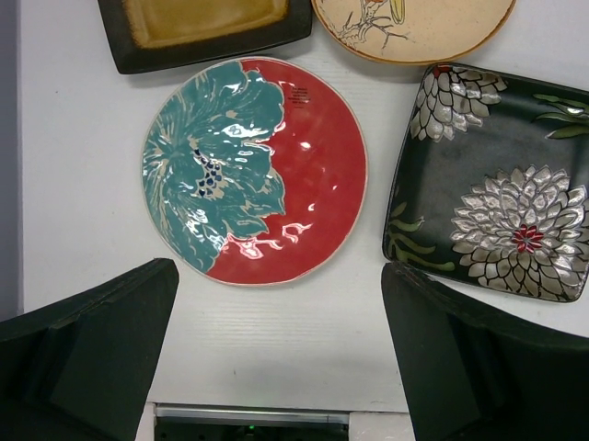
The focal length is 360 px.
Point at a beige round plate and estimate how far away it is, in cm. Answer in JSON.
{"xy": [414, 23], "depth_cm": 33.9}
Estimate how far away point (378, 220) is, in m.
0.36
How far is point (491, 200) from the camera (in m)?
0.34
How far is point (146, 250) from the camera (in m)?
0.37
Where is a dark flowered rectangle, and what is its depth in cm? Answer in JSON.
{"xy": [497, 184], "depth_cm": 34.2}
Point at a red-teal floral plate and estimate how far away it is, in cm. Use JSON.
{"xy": [258, 170], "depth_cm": 34.9}
